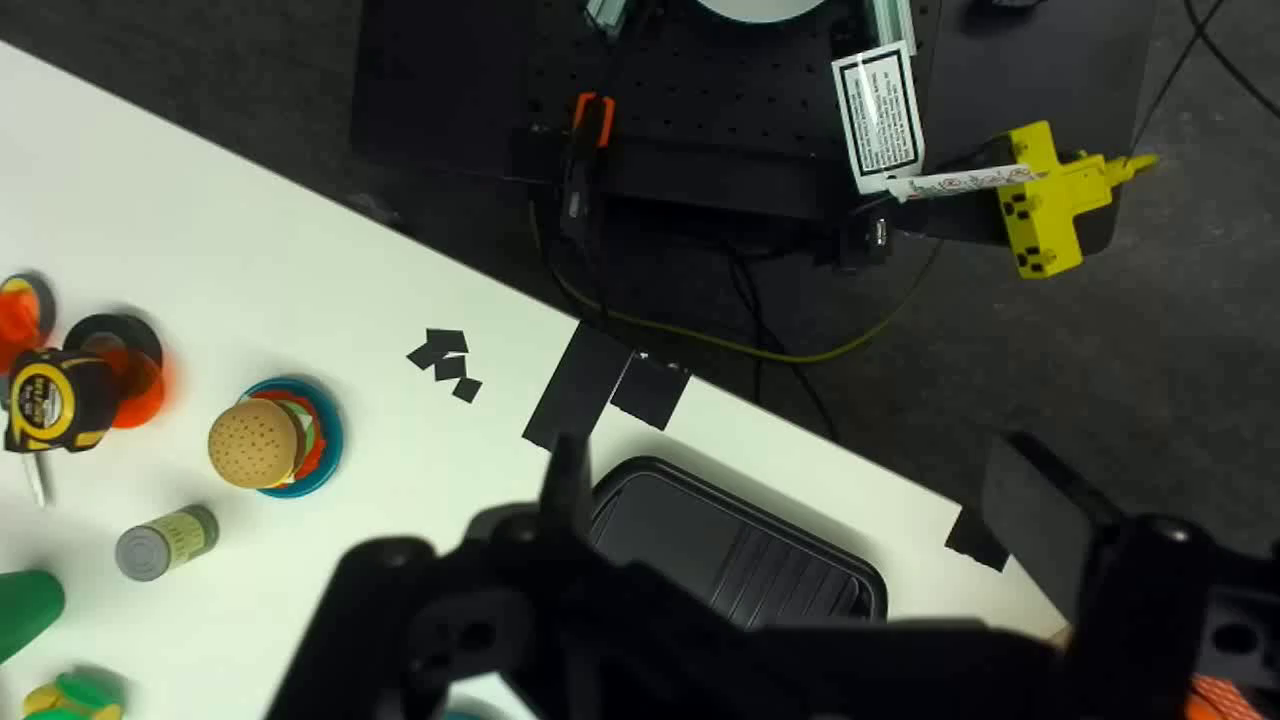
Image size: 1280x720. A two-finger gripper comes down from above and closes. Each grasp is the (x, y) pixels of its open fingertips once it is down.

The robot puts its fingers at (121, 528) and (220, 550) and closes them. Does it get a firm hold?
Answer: Yes

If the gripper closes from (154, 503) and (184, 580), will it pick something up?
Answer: Yes

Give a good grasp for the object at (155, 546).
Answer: [[152, 506], [185, 578]]

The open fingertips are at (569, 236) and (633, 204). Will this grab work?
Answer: No

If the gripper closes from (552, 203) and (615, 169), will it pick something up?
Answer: Yes

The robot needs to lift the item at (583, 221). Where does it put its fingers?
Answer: [[559, 170], [612, 180]]

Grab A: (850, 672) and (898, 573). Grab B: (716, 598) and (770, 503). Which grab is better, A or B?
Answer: B

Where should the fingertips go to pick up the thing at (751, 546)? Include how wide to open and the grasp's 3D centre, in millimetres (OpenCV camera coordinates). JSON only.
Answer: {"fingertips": [[714, 597], [764, 500]], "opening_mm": 90, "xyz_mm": [77, 152, 595]}

